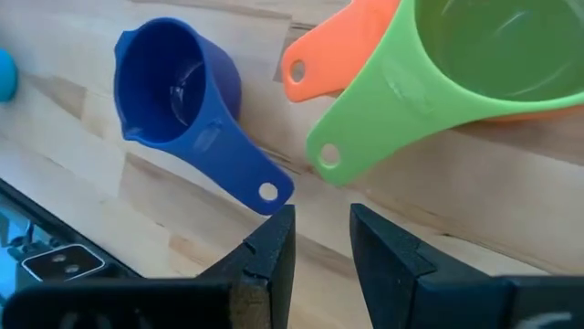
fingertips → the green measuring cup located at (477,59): 0.111 m
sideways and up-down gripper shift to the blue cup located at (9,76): 0.316 m left, 0.034 m up
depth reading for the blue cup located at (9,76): 0.310 m
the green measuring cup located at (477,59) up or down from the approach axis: up
